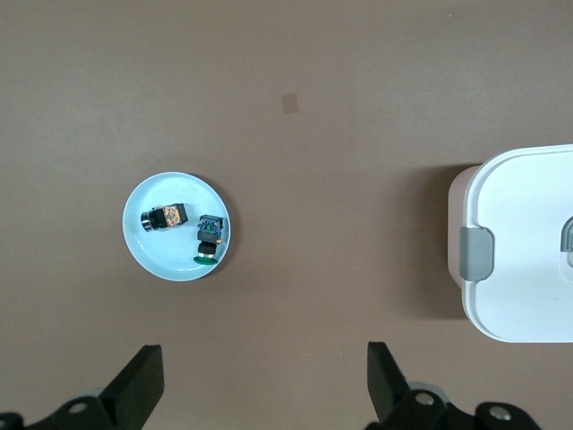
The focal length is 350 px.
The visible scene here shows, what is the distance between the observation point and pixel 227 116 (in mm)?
555

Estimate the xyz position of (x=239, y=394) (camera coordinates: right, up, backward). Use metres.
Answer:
(-0.092, -0.323, -0.635)

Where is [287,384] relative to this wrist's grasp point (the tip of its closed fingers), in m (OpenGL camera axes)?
(0.008, -0.237, -0.460)

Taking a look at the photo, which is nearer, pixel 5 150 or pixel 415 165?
pixel 415 165

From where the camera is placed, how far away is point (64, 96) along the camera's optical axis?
1.872ft

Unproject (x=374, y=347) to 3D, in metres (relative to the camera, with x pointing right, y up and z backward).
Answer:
(0.035, -0.053, -0.143)

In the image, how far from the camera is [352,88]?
20.96 inches

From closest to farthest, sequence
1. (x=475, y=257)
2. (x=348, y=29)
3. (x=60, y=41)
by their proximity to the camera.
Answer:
1. (x=475, y=257)
2. (x=348, y=29)
3. (x=60, y=41)

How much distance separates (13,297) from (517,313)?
2.685 feet

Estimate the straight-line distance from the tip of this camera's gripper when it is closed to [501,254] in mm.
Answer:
354

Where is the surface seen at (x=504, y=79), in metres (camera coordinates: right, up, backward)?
(0.321, 0.208, -0.512)

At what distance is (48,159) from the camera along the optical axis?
0.591 m

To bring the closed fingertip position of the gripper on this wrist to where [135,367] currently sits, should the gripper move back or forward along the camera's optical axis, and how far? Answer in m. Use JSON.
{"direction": "back", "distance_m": 0.037}

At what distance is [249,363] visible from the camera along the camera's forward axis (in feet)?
2.045

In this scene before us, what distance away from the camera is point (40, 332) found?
647mm

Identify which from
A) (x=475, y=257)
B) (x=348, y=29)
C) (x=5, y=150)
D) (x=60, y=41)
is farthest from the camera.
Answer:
(x=5, y=150)

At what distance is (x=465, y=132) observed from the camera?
52.9 centimetres

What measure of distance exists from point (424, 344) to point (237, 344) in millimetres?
326

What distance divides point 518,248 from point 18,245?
0.789 metres

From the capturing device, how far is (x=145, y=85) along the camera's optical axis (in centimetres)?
55.7

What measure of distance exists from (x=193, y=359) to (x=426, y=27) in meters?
0.671

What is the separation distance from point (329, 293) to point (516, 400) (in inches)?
14.72

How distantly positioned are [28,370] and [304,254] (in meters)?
0.582

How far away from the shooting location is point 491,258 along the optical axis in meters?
0.405

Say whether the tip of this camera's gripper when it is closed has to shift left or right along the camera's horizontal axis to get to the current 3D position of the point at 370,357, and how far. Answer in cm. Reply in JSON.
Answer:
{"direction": "right", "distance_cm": 4.4}

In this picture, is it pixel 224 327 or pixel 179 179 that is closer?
pixel 179 179
